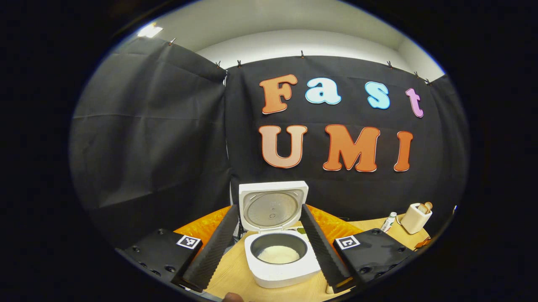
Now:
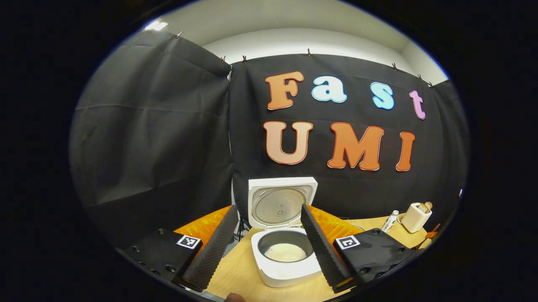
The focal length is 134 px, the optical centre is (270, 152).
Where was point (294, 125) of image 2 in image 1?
[288, 128]
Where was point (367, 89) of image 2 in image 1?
[362, 89]
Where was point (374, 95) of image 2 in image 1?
[369, 95]
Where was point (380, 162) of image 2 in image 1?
[377, 163]
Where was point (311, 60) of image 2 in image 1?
[304, 62]
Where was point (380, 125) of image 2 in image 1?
[376, 126]
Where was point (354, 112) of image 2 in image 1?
[348, 113]
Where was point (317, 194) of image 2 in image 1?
[310, 197]
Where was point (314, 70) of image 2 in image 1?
[308, 72]
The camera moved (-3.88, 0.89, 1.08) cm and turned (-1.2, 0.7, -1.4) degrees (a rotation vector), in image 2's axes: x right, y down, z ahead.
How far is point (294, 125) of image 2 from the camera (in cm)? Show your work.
Match in image 1: (288, 128)
Lens distortion: small
Without the rotation = (288, 128) rotated by (1.2, -0.7, 1.4) degrees = (287, 126)
Disparity in x = 287 - 294 = -7 px, too small to triangulate
Estimated depth ~ 80.3 cm
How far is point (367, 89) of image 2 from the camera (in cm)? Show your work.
Match in image 1: (362, 89)
Lens distortion: too large to triangulate
Estimated depth ~ 60.7 cm
